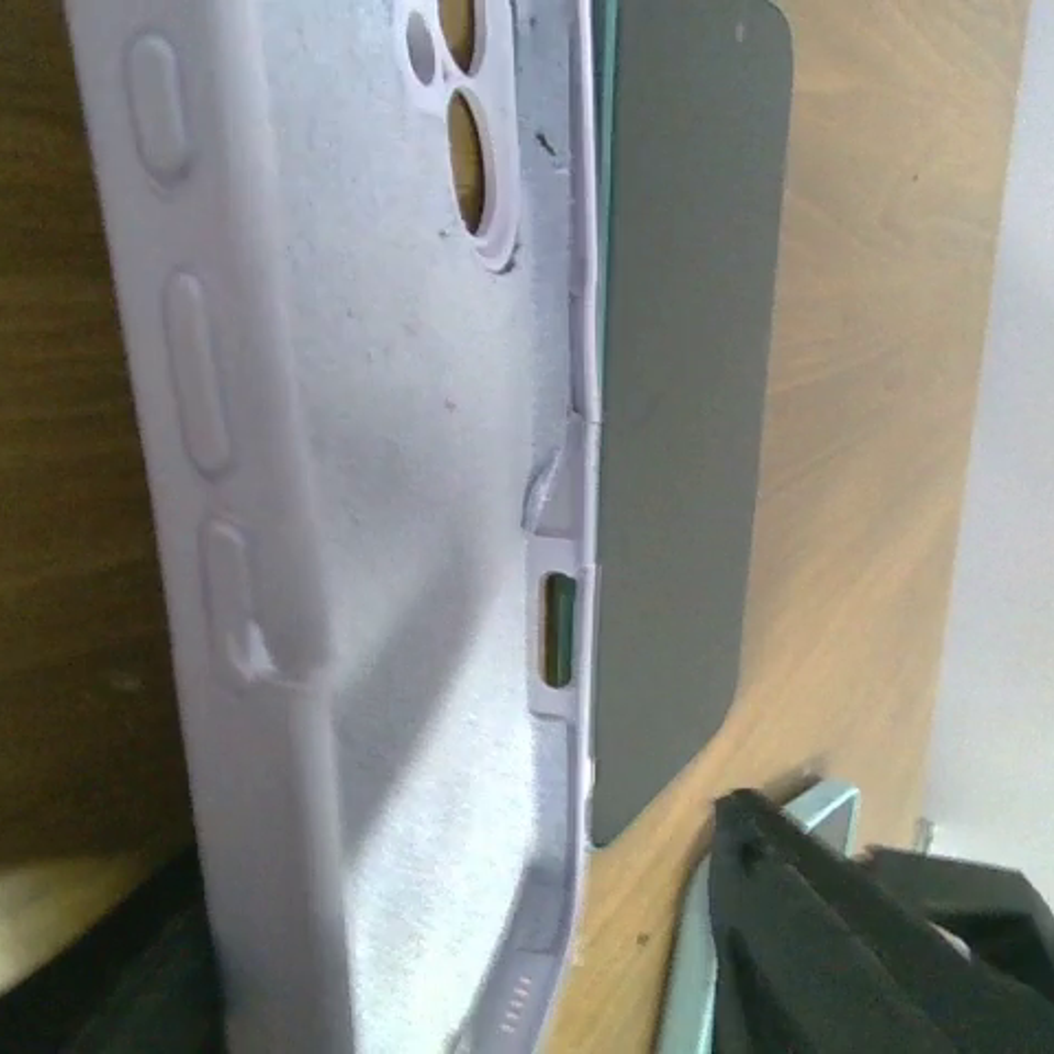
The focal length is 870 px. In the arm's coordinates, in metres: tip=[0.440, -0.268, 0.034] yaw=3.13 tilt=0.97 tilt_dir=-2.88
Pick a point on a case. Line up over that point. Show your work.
Case: at (367, 367)
Where the gripper would land: (407, 808)
Gap right in the image ≈ -0.006 m
Gap up in the image ≈ 0.052 m
Image right, in the arm's axes = (cos(yaw), sin(yaw)) = (cos(3.13), sin(3.13)) = (-1.000, 0.012)
Image up, in the arm's axes = (-sin(yaw), cos(yaw)) = (-0.012, -1.000)
Move = gap right · image right + gap up · image up = -0.006 · (-1.000, 0.012) + 0.052 · (-0.012, -1.000) = (0.005, -0.052) m
Target = tip + move = (0.440, -0.268) + (0.005, -0.052) = (0.445, -0.320) m
Length of the move = √(0.005² + (-0.052)²) = 0.052 m
Lined up to begin with (within 0.02 m)? 0.052 ≥ 0.02, so no
